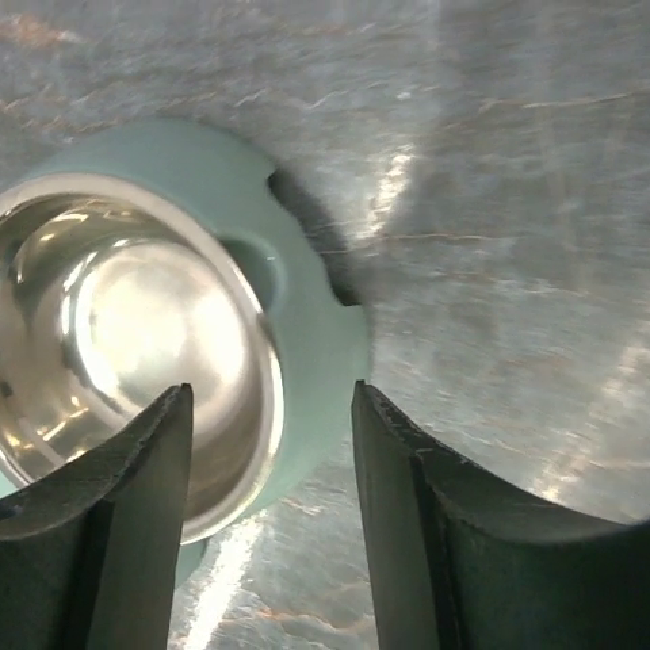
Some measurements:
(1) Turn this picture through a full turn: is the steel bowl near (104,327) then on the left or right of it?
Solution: left
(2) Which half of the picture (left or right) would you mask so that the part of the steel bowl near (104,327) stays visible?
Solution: right
